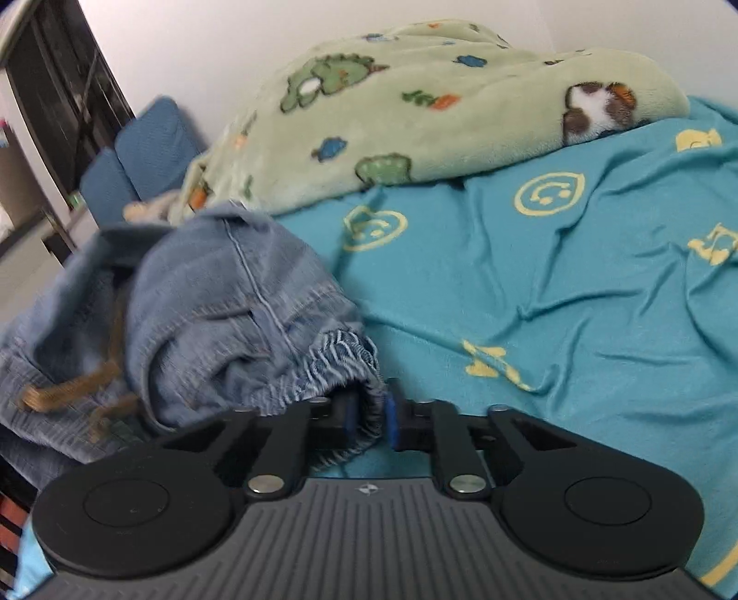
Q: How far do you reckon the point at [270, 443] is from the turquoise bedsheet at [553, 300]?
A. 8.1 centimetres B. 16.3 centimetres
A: B.
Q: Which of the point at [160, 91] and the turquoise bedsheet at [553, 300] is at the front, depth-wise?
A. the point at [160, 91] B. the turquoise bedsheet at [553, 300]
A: B.
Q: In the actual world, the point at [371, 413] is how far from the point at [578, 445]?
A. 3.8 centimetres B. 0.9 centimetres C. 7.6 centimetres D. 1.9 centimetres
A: C.
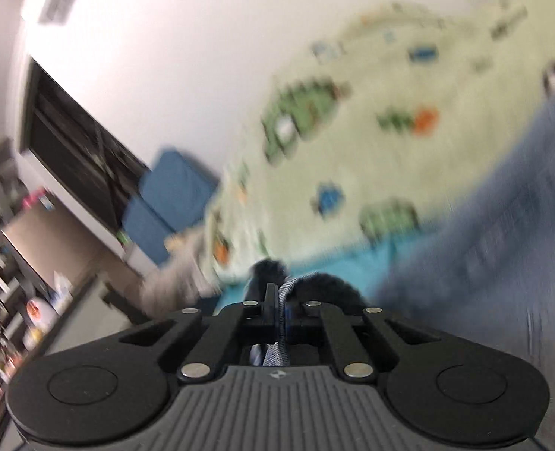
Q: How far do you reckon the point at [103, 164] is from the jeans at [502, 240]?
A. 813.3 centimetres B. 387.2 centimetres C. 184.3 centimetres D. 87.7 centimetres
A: C.
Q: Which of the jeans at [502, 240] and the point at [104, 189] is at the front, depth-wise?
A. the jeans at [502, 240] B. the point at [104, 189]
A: A.
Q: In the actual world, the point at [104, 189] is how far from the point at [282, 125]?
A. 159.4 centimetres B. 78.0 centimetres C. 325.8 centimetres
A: A.
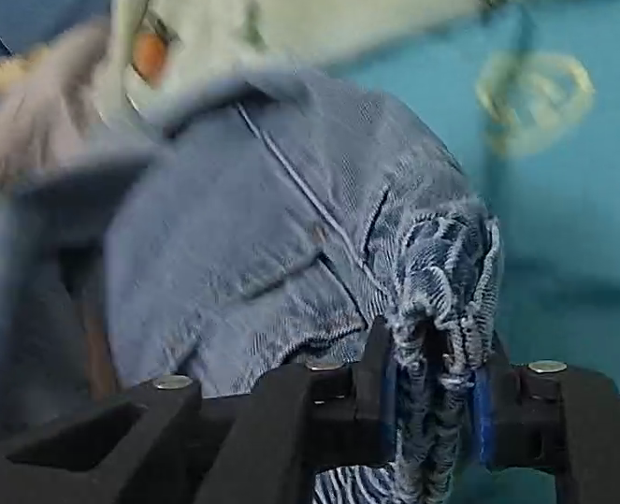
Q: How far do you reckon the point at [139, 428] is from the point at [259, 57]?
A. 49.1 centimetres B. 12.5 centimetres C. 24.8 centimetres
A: A.
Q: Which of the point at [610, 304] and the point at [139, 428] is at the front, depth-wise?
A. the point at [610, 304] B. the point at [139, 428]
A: B.
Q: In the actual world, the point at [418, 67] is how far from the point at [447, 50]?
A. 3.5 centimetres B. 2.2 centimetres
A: B.
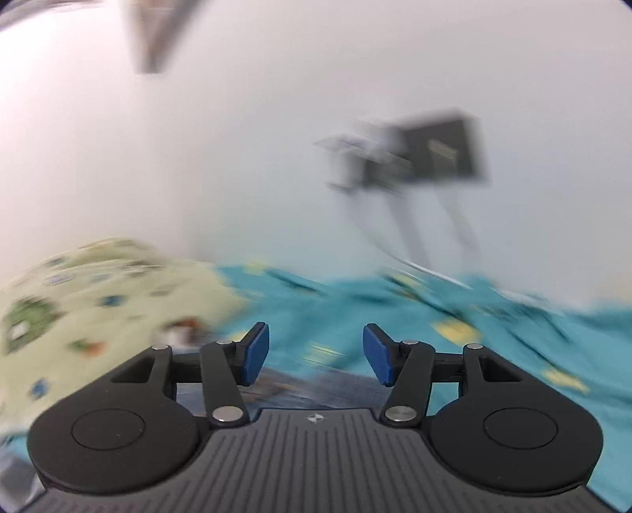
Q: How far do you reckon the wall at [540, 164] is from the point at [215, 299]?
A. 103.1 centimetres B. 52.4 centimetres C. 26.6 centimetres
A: B.
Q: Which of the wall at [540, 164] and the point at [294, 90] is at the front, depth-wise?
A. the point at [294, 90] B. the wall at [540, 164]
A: B.
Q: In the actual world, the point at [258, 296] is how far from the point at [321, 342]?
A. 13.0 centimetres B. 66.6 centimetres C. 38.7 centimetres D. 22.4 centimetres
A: D.
